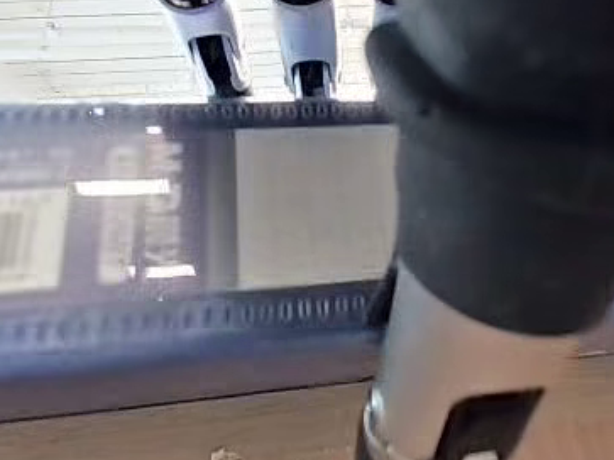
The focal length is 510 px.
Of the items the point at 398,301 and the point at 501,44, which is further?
the point at 398,301

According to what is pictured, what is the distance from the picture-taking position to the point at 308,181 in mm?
116

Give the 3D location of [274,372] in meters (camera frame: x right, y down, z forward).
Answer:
(-0.006, 0.029, 0.108)

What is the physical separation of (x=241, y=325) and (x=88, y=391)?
3.2 cm

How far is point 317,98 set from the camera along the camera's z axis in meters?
0.12

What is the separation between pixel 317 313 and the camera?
105 mm

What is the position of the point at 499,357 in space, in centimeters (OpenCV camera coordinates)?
(2.5, 1.7, 6.5)

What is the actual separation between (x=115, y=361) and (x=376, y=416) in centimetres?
5.0

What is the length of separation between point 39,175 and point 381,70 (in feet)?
0.28

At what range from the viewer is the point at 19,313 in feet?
0.35

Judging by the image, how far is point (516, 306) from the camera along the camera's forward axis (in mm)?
59

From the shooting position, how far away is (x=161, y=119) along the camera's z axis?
120mm

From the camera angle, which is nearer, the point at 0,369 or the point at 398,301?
the point at 398,301

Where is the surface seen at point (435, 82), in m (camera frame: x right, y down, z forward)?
(0.014, -0.016, 0.052)

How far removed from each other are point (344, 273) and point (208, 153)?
0.04 meters

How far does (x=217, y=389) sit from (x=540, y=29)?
0.09 metres

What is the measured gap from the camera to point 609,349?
12.0 centimetres

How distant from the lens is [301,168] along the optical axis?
117mm

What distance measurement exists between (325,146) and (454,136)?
0.07 meters

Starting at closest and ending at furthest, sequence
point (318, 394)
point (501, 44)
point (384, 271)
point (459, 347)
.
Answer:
point (501, 44) → point (459, 347) → point (384, 271) → point (318, 394)

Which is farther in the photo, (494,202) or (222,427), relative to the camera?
(222,427)

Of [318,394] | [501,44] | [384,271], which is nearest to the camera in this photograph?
[501,44]

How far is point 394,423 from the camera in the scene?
0.275 feet
